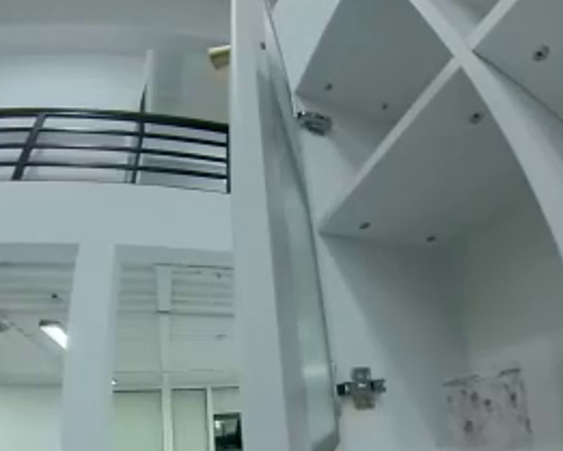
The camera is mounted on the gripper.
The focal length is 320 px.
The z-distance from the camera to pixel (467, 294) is 18 in.
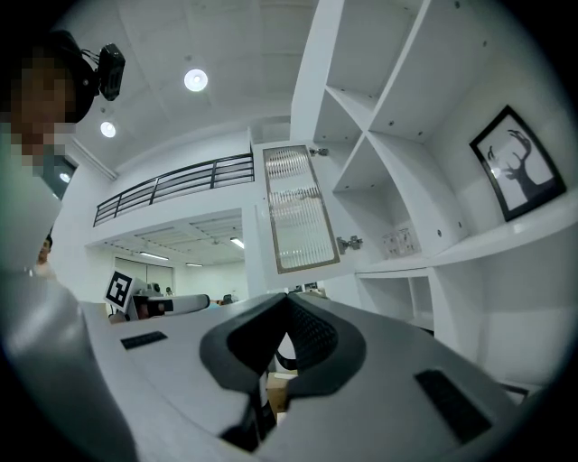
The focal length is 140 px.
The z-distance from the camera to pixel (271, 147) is 24 in.
